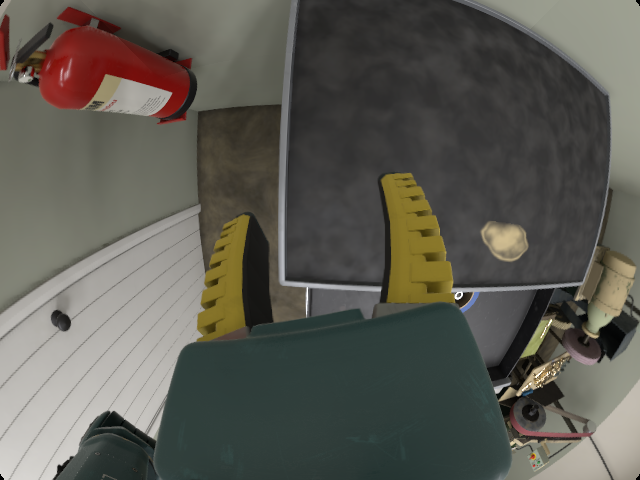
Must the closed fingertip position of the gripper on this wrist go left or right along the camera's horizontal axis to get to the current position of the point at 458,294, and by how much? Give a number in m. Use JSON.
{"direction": "right", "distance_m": 0.290}

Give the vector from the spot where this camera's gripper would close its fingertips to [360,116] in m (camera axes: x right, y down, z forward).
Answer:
(0.049, -0.134, 0.118)

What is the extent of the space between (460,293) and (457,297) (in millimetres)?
10

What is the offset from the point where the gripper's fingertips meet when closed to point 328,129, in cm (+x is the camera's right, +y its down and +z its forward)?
(1.1, -11.8, 12.5)

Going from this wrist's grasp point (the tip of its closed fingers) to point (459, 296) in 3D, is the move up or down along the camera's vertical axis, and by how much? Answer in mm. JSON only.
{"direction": "down", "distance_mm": 131}

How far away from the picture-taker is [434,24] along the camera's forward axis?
0.20 metres

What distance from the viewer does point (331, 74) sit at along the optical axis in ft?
0.79

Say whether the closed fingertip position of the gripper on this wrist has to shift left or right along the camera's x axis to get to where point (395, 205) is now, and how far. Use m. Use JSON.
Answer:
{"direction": "right", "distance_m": 0.033}

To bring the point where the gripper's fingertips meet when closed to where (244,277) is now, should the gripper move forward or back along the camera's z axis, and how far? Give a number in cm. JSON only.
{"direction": "back", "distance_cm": 4.5}

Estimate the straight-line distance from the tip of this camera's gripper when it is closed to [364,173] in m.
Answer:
0.17

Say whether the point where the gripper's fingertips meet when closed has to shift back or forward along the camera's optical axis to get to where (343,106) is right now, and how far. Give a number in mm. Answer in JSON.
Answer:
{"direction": "forward", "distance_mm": 115}

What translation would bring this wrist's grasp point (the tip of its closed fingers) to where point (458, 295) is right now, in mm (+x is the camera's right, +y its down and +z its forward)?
(288, 130, 291)

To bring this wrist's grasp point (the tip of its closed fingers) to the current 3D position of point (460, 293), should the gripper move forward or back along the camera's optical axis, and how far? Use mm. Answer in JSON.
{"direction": "forward", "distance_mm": 287}

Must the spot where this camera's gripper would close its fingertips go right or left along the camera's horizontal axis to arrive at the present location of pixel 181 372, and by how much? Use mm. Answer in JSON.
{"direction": "left", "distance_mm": 36}

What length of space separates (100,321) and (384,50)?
1061 mm

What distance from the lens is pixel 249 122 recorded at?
112.9 centimetres

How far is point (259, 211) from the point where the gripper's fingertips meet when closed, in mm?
1207

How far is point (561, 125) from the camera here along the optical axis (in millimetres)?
223

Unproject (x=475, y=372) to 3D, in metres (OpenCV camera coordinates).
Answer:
(0.028, 0.024, 0.032)
